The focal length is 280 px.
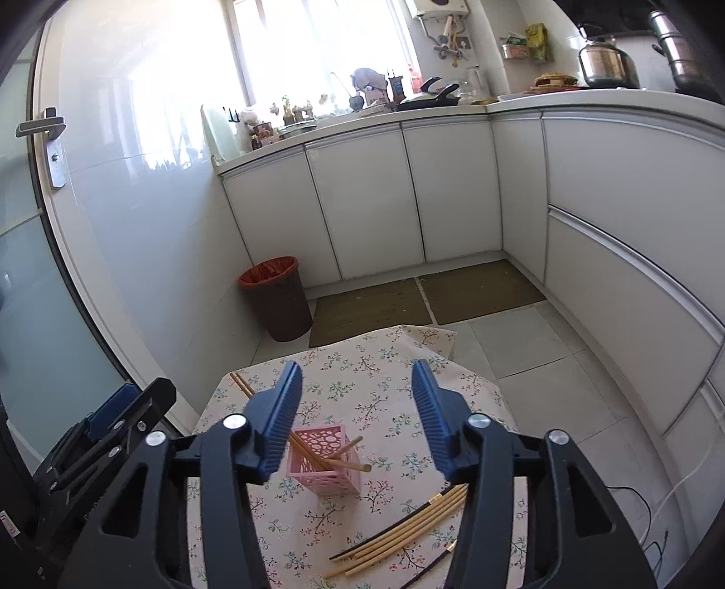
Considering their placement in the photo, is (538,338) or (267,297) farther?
(267,297)

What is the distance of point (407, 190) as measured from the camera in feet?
3.598

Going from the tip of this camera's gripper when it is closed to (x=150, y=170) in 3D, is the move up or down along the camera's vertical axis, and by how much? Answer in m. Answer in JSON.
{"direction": "up", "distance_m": 0.427}

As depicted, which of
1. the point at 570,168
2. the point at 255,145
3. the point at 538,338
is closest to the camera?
the point at 570,168

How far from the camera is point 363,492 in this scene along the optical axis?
1.111ft

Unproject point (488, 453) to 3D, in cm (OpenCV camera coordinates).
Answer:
(3.9, 4.6, 6.7)

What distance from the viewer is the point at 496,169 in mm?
1027

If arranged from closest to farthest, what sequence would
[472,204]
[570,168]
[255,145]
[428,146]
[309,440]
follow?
[309,440], [570,168], [428,146], [472,204], [255,145]

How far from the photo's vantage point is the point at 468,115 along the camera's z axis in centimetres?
91.3

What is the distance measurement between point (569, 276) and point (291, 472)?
0.927m

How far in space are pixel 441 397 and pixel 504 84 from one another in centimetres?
167.6

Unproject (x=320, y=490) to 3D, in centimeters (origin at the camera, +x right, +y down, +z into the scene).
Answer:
(-5.3, 27.0, 32.5)

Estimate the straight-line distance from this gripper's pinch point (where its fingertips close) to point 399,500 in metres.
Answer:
0.313

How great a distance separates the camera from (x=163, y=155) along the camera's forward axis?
662 millimetres

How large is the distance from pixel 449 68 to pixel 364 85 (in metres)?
0.609

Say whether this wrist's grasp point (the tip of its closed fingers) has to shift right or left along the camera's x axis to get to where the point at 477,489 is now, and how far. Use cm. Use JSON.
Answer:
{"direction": "right", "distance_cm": 3.1}

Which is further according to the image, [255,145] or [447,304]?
[255,145]

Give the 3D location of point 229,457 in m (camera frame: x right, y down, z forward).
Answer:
(-0.038, 0.047, 0.066)

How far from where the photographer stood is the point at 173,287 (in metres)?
0.699

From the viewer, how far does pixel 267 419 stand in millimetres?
87

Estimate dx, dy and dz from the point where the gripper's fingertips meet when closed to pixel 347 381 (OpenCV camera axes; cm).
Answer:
(-2.1, 12.7, 40.7)

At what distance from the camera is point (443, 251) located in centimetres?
124.9

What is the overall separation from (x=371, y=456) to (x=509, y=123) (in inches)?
44.69

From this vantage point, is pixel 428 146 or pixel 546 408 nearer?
pixel 546 408

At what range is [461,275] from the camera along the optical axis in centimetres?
126.0

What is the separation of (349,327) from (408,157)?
2.433ft

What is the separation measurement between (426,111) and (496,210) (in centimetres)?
54.4
